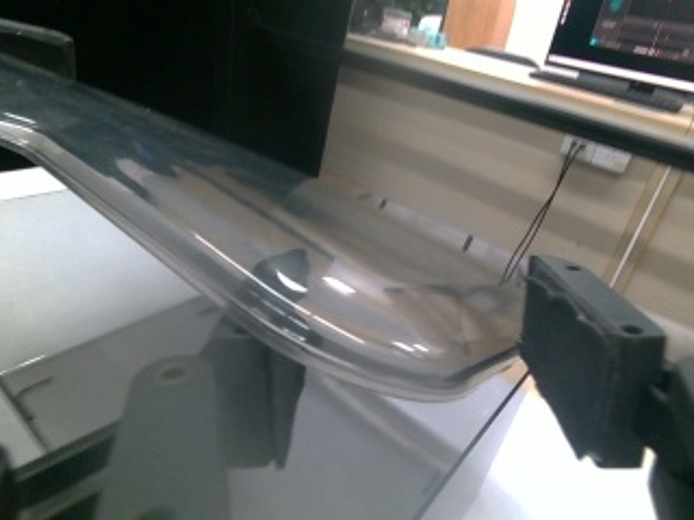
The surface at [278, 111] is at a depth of 54.8 inches.
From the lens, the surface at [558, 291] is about 3.5 inches away.
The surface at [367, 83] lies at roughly 61.6 inches from the camera.
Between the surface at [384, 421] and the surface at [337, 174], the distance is 61.6 inches.
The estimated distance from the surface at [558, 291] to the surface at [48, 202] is 9.7 inches.
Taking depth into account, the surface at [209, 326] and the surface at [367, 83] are 55.3 inches apart.
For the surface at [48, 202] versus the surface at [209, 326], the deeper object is the surface at [209, 326].
